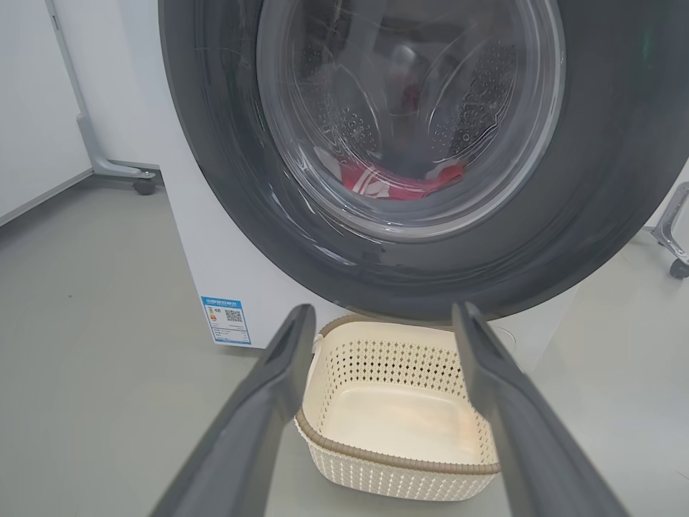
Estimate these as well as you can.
### quick q: the surface at (288,155) under 0.7 metres from the cam?
yes

### How far would I have to move to get from the surface at (56,296) to the surface at (293,148) in a straight line, in metres? Leave out the unit.
0.609

### From this vantage point, how far off is the surface at (56,296), in metres? Leave out the unit.
0.700

### Distance of the surface at (390,275) from the lens, in metres? Leave out the unit.
0.392

